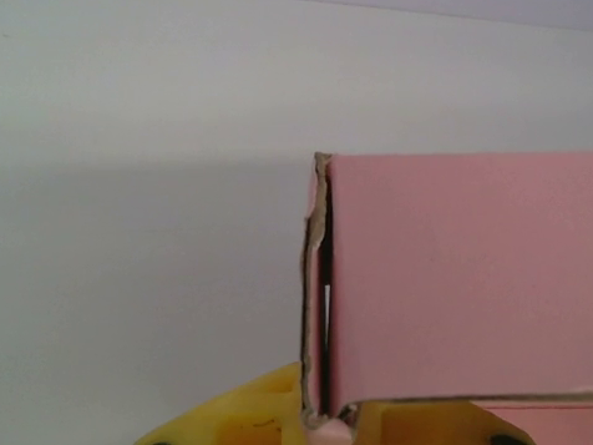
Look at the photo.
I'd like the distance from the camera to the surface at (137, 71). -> 36.5 centimetres
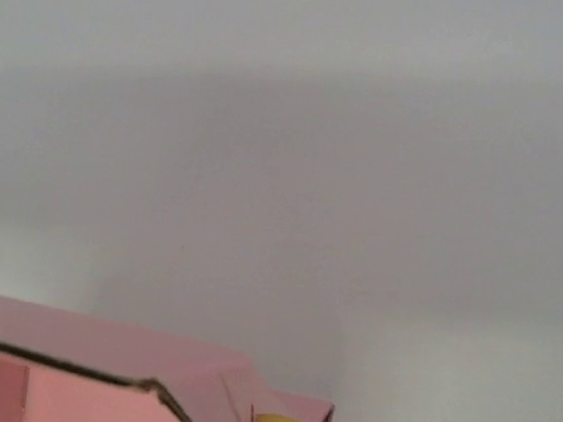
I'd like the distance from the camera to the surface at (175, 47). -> 35.5 centimetres
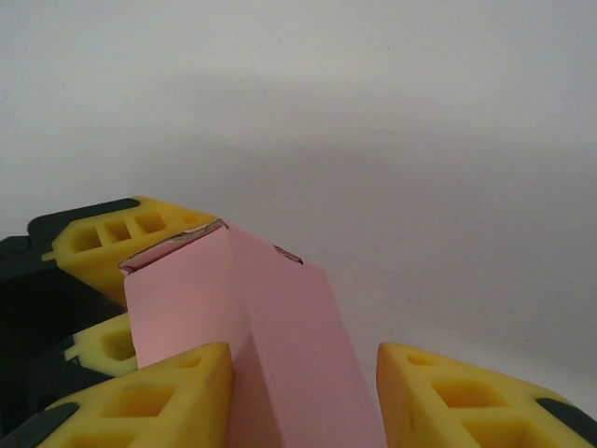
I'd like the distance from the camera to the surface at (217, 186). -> 23.8 centimetres
